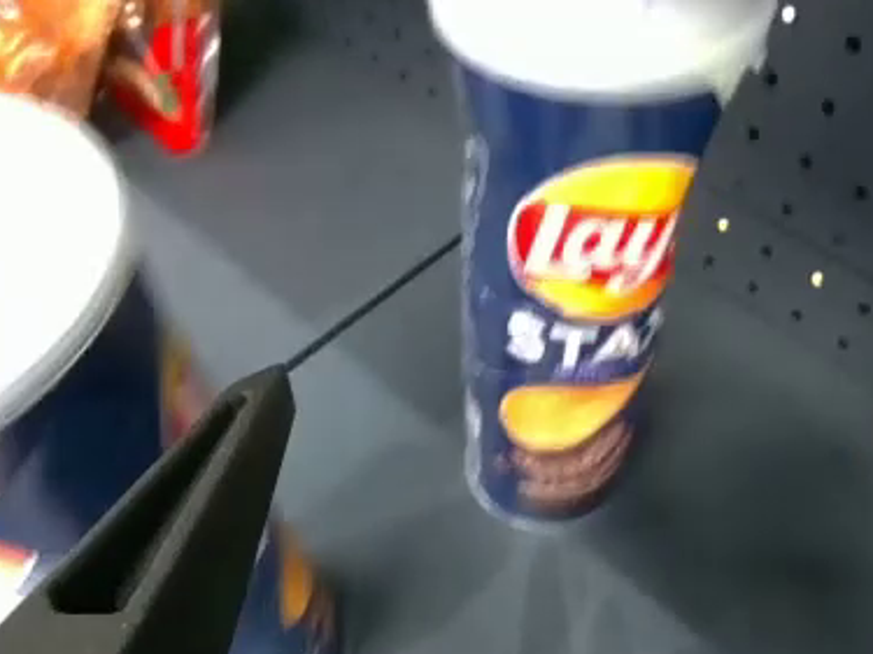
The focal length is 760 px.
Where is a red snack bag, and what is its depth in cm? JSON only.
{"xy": [166, 36], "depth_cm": 39.7}
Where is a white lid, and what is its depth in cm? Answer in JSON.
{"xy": [580, 47], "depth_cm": 13.8}
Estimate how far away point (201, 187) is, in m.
0.42
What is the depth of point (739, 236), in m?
0.35
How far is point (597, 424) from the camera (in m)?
0.25
